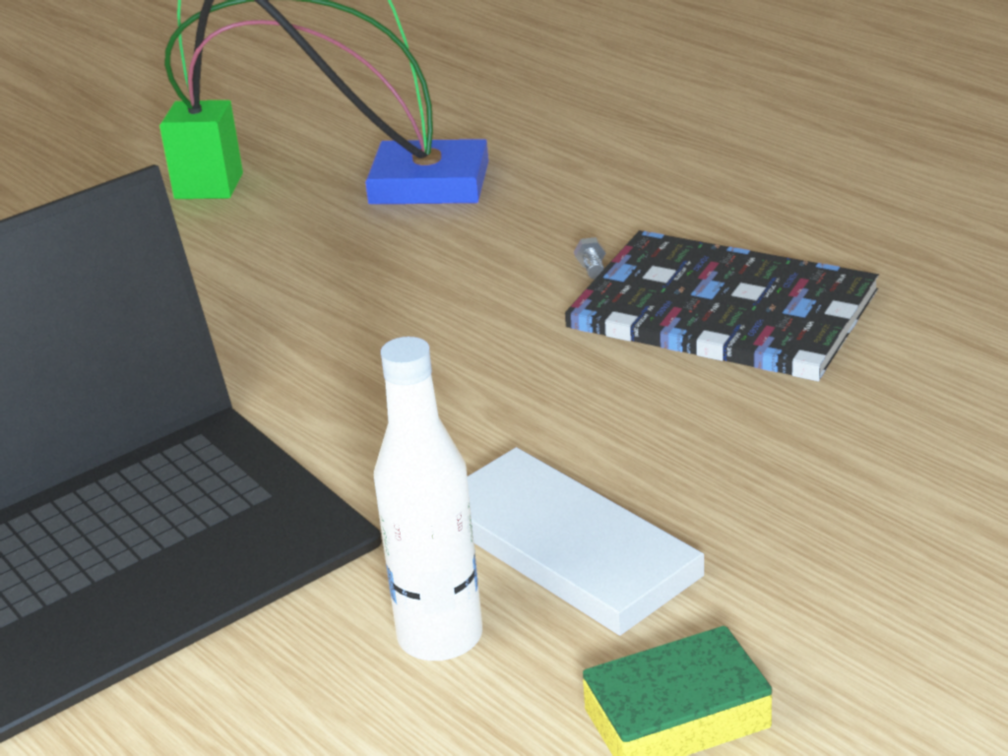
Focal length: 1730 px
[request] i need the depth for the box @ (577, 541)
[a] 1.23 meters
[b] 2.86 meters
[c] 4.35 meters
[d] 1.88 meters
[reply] [a] 1.23 meters
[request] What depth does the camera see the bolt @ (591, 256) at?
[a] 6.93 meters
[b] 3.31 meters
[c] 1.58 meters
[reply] [c] 1.58 meters
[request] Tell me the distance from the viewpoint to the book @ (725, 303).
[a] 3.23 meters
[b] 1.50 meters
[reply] [b] 1.50 meters
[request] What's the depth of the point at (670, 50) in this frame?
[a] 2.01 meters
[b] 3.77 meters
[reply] [a] 2.01 meters
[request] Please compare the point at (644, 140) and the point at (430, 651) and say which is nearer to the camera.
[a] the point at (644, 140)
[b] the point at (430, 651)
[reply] [b] the point at (430, 651)
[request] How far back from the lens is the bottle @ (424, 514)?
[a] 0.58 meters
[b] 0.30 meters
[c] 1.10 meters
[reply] [c] 1.10 meters
